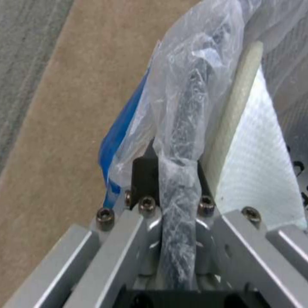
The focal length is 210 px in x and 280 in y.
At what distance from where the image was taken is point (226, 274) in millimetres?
86

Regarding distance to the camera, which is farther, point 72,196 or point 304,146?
point 72,196

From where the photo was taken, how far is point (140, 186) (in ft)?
0.366

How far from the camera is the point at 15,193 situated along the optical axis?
35.6 centimetres

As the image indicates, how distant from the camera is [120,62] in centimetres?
45.9

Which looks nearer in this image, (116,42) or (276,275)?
(276,275)

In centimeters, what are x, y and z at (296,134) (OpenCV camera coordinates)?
(13.7, -1.4, 20.5)

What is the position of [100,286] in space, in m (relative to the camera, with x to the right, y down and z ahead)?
(-0.016, 0.029, 0.061)

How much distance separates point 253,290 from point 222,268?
0.019 meters

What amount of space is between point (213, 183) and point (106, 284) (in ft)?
0.259

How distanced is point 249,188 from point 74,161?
32.3 centimetres

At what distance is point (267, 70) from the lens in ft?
0.570

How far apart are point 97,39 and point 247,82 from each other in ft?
1.427

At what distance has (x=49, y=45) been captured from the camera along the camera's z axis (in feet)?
1.528

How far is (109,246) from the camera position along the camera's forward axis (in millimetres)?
74

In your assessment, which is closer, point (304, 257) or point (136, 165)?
point (304, 257)

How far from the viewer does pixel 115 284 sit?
0.212ft
